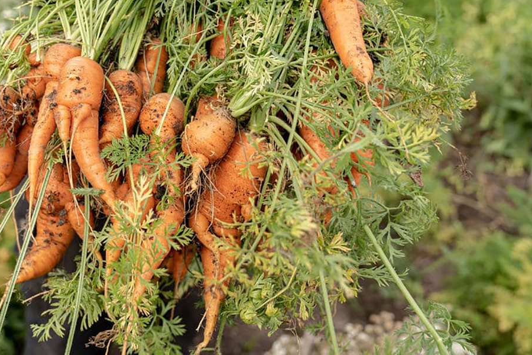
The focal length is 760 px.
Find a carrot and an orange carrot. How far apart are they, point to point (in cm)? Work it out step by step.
Carrot: pixel (173, 178), depth: about 64.5 cm
Orange carrot: pixel (46, 111), depth: about 66.1 cm
Difference across the image: about 12.6 cm
Depth difference = 66.1 - 64.5 = 1.6 cm
Straight-line distance = sqrt(difference across the image^2 + depth difference^2) = sqrt(12.6^2 + 1.6^2) = 12.7 cm
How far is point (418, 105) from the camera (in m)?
0.64
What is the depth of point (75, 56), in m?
0.67
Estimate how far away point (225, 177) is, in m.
0.66
